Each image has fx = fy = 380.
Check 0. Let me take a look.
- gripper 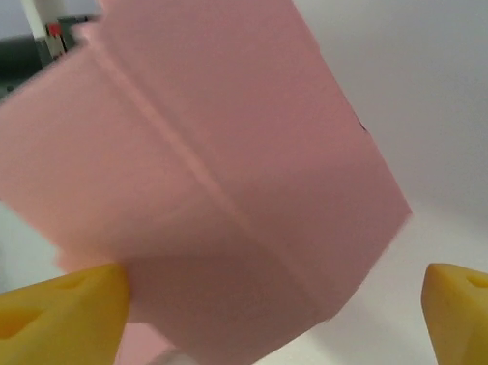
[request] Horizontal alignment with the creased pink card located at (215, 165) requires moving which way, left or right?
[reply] left
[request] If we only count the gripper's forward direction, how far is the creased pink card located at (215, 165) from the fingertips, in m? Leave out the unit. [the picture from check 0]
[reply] 0.010
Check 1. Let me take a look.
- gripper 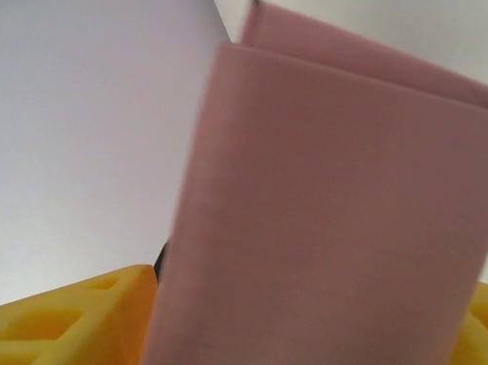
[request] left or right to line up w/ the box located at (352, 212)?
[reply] right
